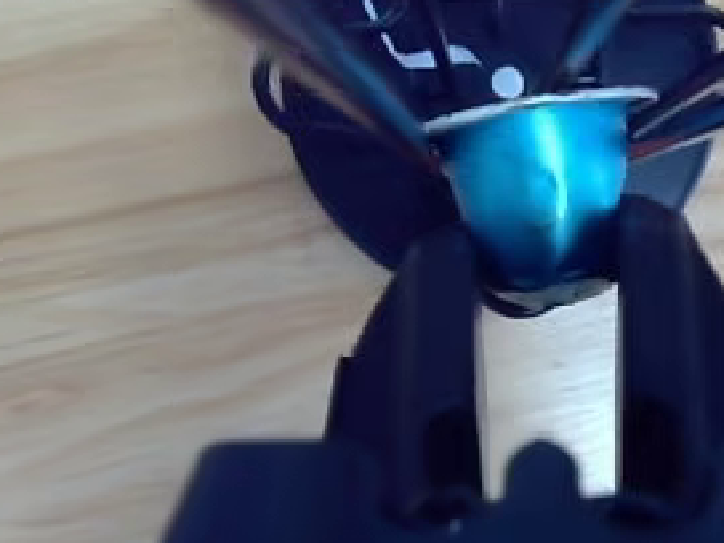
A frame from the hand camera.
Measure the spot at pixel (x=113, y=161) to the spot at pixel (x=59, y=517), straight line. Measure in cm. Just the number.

9.2

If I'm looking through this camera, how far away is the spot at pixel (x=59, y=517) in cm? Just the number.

22.3

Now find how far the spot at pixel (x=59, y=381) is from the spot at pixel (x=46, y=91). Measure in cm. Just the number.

7.3

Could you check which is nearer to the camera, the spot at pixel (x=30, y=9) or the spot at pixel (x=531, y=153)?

spot at pixel (x=531, y=153)

